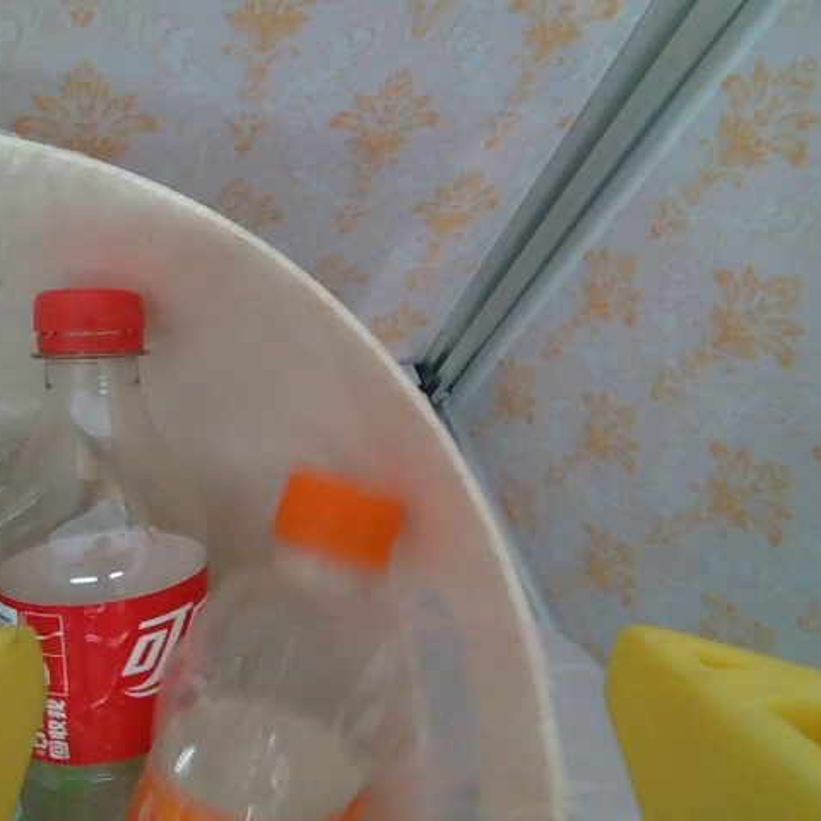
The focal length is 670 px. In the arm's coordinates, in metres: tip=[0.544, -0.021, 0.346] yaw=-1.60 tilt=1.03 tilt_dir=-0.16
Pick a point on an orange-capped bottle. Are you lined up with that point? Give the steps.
Orange-capped bottle: pixel (250, 739)
Where the gripper would land if lowered vertically: (252, 727)
Offset right in the image ≈ -0.001 m
Offset up in the image ≈ -0.003 m
Image right, in the arm's axes = (cos(yaw), sin(yaw)) = (cos(-1.60), sin(-1.60)) = (-0.029, -1.000)
Image up, in the arm's axes = (-sin(yaw), cos(yaw)) = (1.000, -0.029)
Move = offset right × image right + offset up × image up = -0.001 × (-0.029, -1.000) + (-0.003) × (1.000, -0.029) = (-0.003, 0.001) m
New position = tip + move = (0.544, -0.021) + (-0.003, 0.001) = (0.541, -0.020) m
Length of the move = √((-0.003)² + 0.001²) = 0.003 m
Lined up (within 0.02 m)? 0.003 < 0.02, so yes
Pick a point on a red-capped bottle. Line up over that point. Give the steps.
Red-capped bottle: pixel (98, 555)
Where the gripper would land if lowered vertically: (252, 727)
Offset right in the image ≈ -0.044 m
Offset up in the image ≈ 0.042 m
Image right, in the arm's axes = (cos(yaw), sin(yaw)) = (cos(-1.60), sin(-1.60)) = (-0.029, -1.000)
Image up, in the arm's axes = (-sin(yaw), cos(yaw)) = (1.000, -0.029)
Move = offset right × image right + offset up × image up = -0.044 × (-0.029, -1.000) + 0.042 × (1.000, -0.029) = (0.043, 0.043) m
New position = tip + move = (0.544, -0.021) + (0.043, 0.043) = (0.587, 0.022) m
Length of the move = √(0.043² + 0.043²) = 0.061 m
Lined up already (within 0.02 m)? 0.061 ≥ 0.02, so no
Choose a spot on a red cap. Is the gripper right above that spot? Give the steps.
Red cap: pixel (79, 320)
Where the gripper would land if lowered vertically: (252, 727)
Offset right in the image ≈ -0.056 m
Offset up in the image ≈ 0.094 m
Image right, in the arm's axes = (cos(yaw), sin(yaw)) = (cos(-1.60), sin(-1.60)) = (-0.029, -1.000)
Image up, in the arm's axes = (-sin(yaw), cos(yaw)) = (1.000, -0.029)
Move = offset right × image right + offset up × image up = -0.056 × (-0.029, -1.000) + 0.094 × (1.000, -0.029) = (0.096, 0.053) m
New position = tip + move = (0.544, -0.021) + (0.096, 0.053) = (0.640, 0.032) m
Length of the move = √(0.096² + 0.053²) = 0.110 m
Lined up (within 0.02 m)? 0.110 ≥ 0.02, so no
